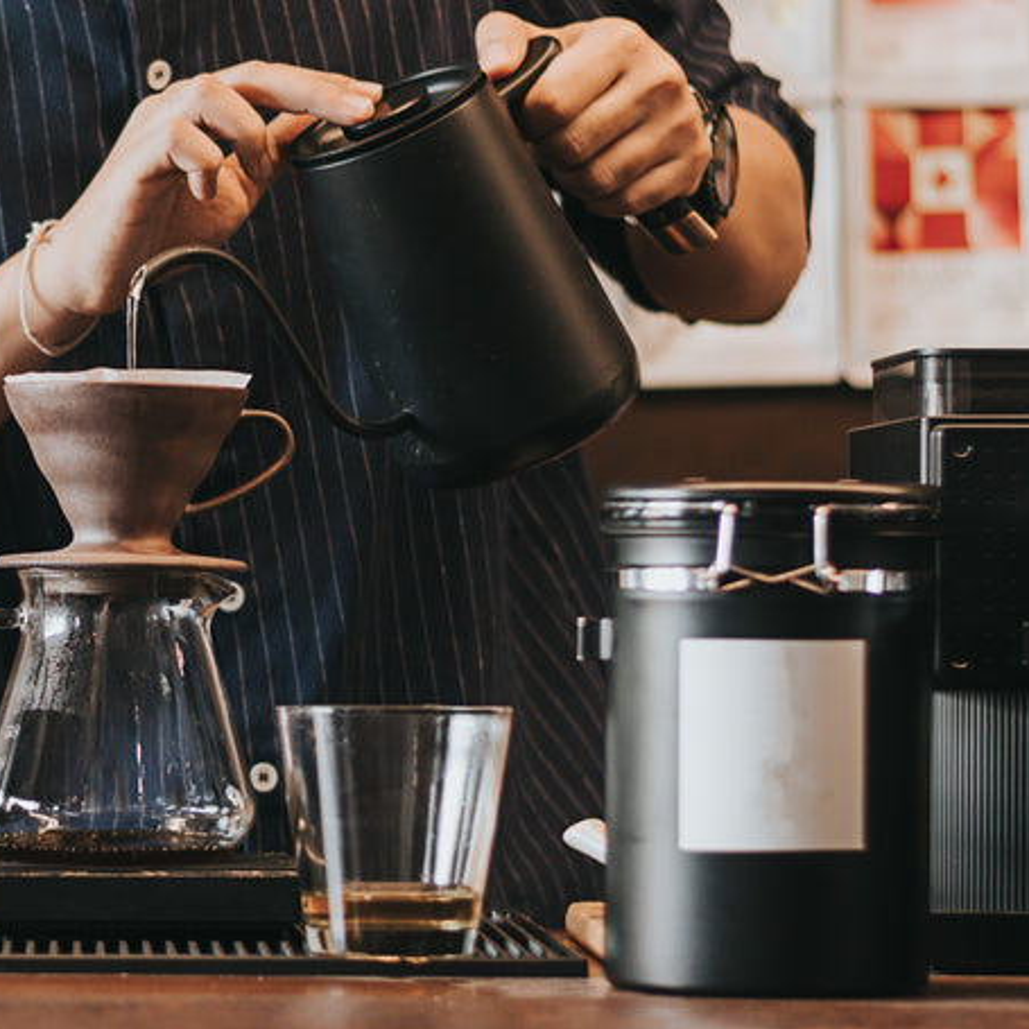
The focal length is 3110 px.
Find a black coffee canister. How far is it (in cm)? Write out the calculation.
Pixel: (770, 738)
Edge pixels: (765, 993), (774, 482)
Span in pixels = √((774 − 765)² + (993 − 482)²) = 511 px
Physical span ≈ 18.2 cm
Depth = focal length × physical span ÷ span in pixels = 3110 × 18.2 ÷ 511 = 110.8 cm
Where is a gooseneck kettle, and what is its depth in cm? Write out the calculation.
Pixel: (451, 279)
Edge pixels: (367, 120), (548, 460)
Span in pixels = √((548 − 367)² + (460 − 120)²) = 385 px
Physical span ≈ 15.1 cm
Depth = focal length × physical span ÷ span in pixels = 3110 × 15.1 ÷ 385 = 122.0 cm
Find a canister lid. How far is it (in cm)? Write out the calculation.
Pixel: (767, 505)
Edge pixels: (607, 505), (935, 505)
Span in pixels = 935 − 607 = 328 px
Physical span ≈ 11.8 cm
Depth = focal length × physical span ÷ span in pixels = 3110 × 11.8 ÷ 328 = 111.9 cm
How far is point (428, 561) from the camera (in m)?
1.593
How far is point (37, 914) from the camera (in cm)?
122.5
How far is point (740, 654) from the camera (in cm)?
110.6
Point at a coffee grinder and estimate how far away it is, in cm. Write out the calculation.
Pixel: (1002, 598)
Edge pixels: (978, 969), (1016, 349)
Span in pixels = √((1016 − 978)² + (969 − 349)²) = 621 px
Physical span ≈ 23.9 cm
Depth = focal length × physical span ÷ span in pixels = 3110 × 23.9 ÷ 621 = 119.7 cm
